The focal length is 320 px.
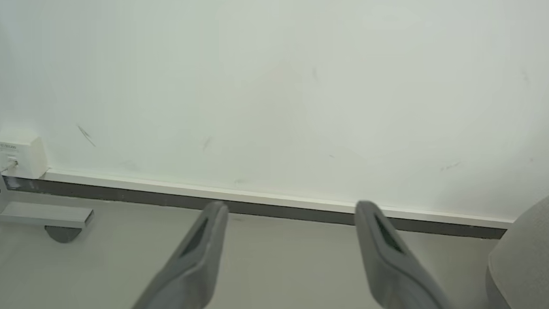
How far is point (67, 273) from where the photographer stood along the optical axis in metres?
0.610

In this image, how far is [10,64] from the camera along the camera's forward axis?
2.128ft

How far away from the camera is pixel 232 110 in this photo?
0.695 meters

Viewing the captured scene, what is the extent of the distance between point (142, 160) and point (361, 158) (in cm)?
51.6

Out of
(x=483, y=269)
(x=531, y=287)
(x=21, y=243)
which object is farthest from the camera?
(x=483, y=269)

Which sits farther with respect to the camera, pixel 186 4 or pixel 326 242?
pixel 326 242

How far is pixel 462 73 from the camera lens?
647 millimetres

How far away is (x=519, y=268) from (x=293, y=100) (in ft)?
1.746

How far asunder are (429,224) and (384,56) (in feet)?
1.580

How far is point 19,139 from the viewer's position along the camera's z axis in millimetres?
695

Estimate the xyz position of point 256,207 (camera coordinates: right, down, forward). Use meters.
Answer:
(-0.046, 0.137, 0.816)

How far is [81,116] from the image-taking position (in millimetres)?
703

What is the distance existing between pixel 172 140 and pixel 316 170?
0.340 metres

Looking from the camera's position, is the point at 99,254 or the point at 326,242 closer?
the point at 99,254

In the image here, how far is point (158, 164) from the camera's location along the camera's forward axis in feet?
2.505

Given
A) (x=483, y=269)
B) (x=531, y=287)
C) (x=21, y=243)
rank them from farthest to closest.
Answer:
(x=483, y=269) > (x=21, y=243) > (x=531, y=287)

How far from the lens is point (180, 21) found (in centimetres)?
61.1

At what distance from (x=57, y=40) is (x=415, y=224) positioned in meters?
0.922

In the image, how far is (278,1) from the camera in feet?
1.941

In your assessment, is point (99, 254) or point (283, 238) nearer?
point (99, 254)

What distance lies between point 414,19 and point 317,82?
8.22 inches

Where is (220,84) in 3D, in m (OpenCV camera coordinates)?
(-0.109, -0.140, 0.668)

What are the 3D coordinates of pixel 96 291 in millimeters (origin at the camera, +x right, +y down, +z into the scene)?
(-339, 260, 585)
